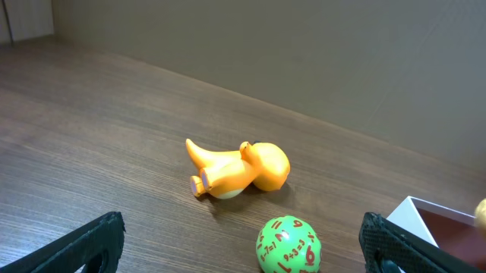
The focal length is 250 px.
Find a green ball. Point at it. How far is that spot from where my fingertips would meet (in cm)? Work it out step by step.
Where the fingertips would meet: at (241, 224), depth: about 9.5 cm
Green ball: at (287, 241), depth: about 22.8 cm
Ahead = object depth - fingertip depth = 22.8 - 9.5 = 13.3 cm
Right of the fingertips: about 4.1 cm
Down from the fingertips: about 6.3 cm
Straight-line distance = sqrt(ahead^2 + right^2 + down^2) = sqrt(13.3^2 + 4.1^2 + 6.3^2) = 15.3 cm
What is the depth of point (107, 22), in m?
0.593
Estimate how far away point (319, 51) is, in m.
0.551
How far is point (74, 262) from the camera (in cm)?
6.8
